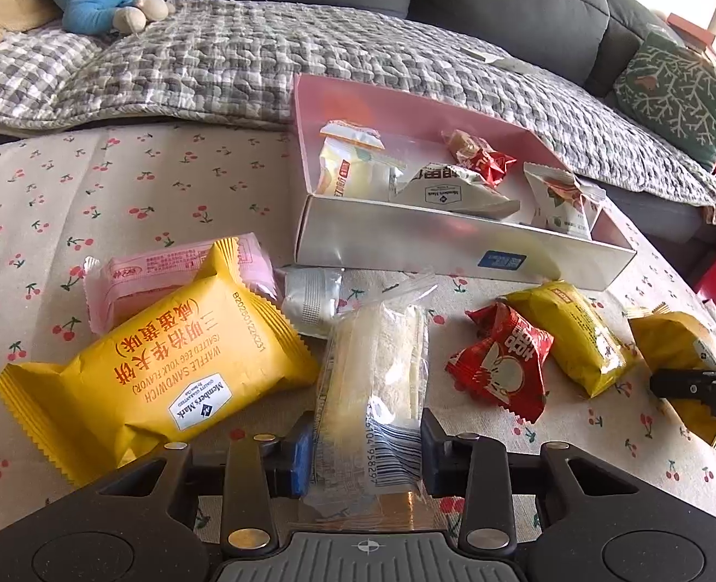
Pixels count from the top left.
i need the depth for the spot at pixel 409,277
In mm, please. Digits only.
237

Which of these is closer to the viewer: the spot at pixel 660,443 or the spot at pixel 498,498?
spot at pixel 498,498

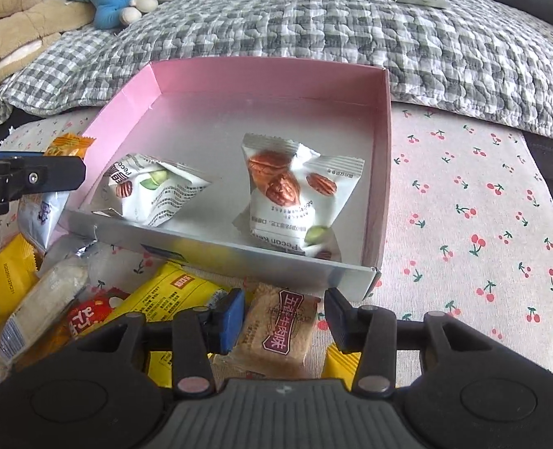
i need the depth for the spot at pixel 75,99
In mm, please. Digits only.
335

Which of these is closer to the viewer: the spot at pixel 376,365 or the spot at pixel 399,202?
spot at pixel 376,365

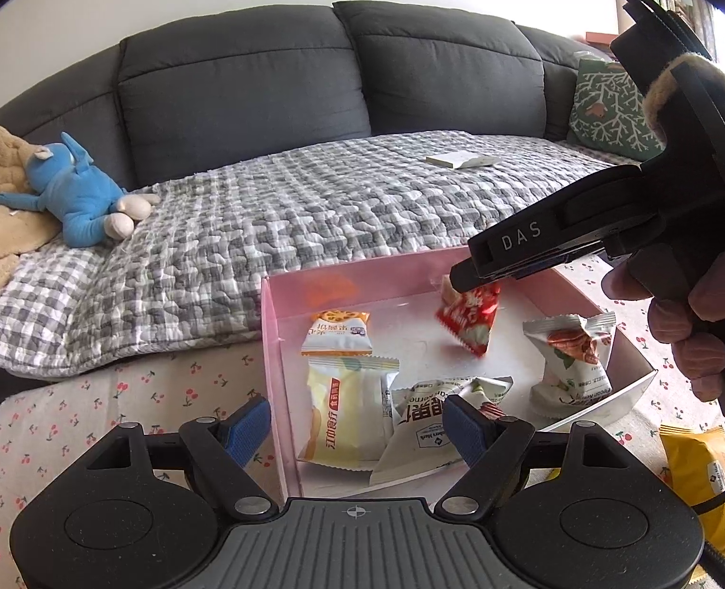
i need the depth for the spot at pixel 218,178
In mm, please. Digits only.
575

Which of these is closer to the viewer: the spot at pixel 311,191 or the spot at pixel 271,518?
spot at pixel 271,518

